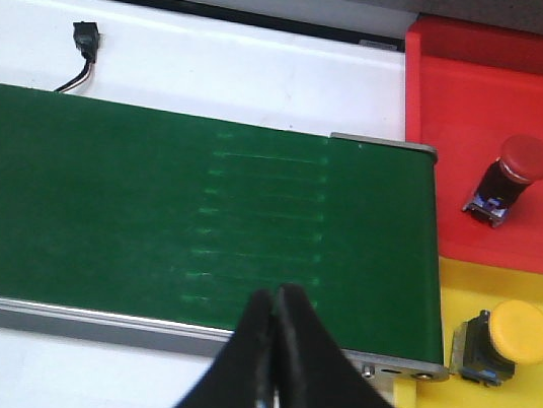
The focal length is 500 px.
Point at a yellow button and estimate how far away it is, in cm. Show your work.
Position in the image: (523, 337)
Edge pixels: (522, 301), (522, 363)
Size in pixels = 363 - 301 = 62 px
Physical size ≈ 3.6 cm
Depth = focal length × physical size / size in pixels = 500 × 3.6 / 62 = 29.0 cm
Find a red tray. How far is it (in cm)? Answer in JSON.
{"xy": [484, 83], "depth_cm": 49.5}
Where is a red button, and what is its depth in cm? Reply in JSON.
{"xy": [527, 156], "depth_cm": 35.8}
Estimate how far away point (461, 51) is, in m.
0.494
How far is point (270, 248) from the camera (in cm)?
31.2
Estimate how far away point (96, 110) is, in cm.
34.9
